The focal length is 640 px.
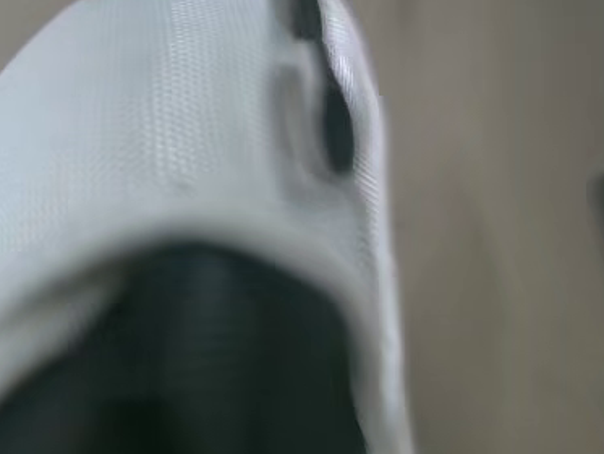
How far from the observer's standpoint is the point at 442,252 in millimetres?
136

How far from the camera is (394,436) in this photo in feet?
0.387

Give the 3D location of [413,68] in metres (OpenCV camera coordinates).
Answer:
(0.030, -0.043, 0.168)

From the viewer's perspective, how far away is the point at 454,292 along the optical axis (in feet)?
0.428

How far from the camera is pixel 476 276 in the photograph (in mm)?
131

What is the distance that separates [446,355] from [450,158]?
0.161 ft

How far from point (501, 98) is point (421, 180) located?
3.2 centimetres

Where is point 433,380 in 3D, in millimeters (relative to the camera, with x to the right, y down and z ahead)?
(25, 29, 122)

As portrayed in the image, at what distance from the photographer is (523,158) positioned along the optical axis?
14.4 centimetres

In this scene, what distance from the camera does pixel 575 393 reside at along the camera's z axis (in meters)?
0.114

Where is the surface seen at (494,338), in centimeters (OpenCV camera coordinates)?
(3.8, 2.2, 12.3)

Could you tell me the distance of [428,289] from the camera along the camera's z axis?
13.3 cm

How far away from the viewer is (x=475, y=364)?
0.399 feet

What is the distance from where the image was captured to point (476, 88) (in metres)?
0.159
